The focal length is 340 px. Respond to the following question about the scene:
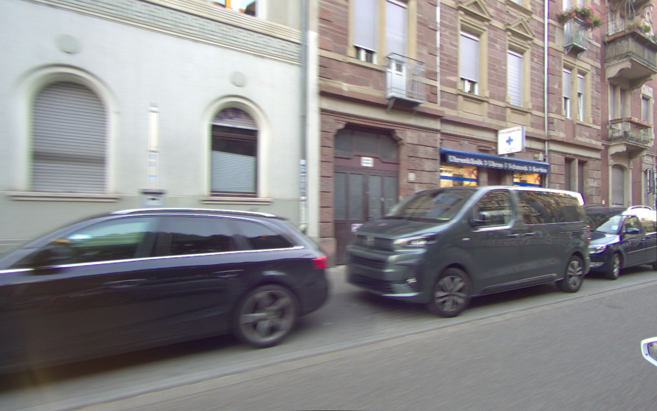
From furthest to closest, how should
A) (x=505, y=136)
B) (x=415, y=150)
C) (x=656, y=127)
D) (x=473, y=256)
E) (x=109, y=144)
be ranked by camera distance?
(x=656, y=127) → (x=505, y=136) → (x=415, y=150) → (x=109, y=144) → (x=473, y=256)

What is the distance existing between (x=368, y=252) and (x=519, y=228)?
2.52 meters

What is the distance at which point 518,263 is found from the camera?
5.36 metres

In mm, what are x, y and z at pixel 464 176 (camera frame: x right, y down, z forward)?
(4346, -988, 10929)

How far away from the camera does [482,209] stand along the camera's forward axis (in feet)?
19.7

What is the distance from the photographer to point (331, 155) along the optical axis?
852 cm

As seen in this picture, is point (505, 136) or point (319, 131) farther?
point (505, 136)

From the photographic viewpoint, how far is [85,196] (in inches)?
232

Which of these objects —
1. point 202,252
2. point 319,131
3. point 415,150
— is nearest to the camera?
point 202,252

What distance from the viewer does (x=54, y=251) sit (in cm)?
276

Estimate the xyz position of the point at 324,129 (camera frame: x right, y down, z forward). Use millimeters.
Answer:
(-163, -1808, 8138)

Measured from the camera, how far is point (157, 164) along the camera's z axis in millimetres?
6510

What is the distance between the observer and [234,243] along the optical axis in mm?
3524

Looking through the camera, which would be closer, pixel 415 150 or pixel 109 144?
pixel 109 144

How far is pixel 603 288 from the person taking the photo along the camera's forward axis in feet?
21.1

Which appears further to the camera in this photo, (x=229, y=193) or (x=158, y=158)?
(x=229, y=193)

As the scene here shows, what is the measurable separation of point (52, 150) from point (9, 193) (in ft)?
3.14

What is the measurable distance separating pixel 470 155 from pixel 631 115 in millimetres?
10386

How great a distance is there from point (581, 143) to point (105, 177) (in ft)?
54.9

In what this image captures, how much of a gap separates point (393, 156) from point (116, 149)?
6.65 m

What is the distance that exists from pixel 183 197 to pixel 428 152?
22.1 ft

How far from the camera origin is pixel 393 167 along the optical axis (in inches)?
374

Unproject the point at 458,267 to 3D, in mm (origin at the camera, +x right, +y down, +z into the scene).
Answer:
(1878, 840, 4961)
